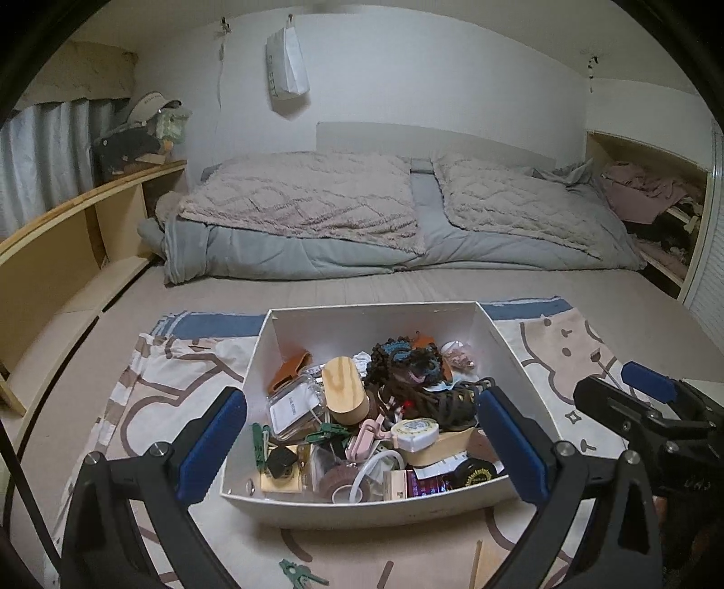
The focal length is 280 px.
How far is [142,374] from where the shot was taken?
1.123 ft

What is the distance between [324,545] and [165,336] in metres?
0.422

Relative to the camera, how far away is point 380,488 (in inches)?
9.64

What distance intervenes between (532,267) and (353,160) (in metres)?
0.688

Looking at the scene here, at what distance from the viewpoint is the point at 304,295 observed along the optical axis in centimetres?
63.4

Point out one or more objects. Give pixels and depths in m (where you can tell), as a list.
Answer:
- cluttered nook (651, 200)
- wooden shelf (68, 254)
- white box (375, 511): 0.173 m
- wooden oval lid (345, 390): 0.293 m
- white tape measure (413, 433): 0.253 m
- green clip (301, 576)

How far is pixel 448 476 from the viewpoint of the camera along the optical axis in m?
0.233

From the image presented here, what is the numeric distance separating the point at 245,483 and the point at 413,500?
0.512ft

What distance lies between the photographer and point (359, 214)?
71.1cm

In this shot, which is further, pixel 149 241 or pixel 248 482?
pixel 149 241

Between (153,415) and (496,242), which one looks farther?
(496,242)

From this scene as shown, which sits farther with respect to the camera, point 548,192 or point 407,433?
point 548,192

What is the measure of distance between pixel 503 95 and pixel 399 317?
119.0 centimetres

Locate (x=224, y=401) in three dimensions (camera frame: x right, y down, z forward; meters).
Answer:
(-0.052, 0.035, 0.093)

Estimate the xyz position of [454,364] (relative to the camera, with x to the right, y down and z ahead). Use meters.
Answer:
(0.127, 0.072, 0.355)

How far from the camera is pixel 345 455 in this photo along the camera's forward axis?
0.813ft

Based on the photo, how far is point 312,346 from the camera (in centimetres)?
40.8

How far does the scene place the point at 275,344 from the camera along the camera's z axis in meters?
0.386
